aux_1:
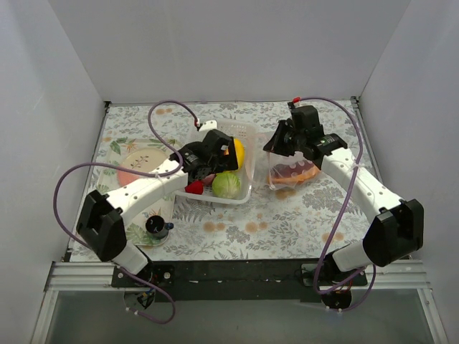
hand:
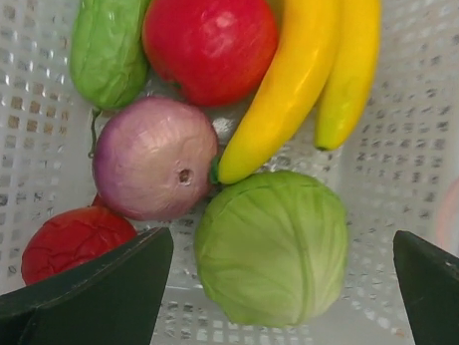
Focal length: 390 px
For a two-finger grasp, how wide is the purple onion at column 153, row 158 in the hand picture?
approx. 6.3 cm

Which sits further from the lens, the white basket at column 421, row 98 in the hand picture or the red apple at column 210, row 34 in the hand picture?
the white basket

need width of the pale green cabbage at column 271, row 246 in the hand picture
approx. 8.9 cm

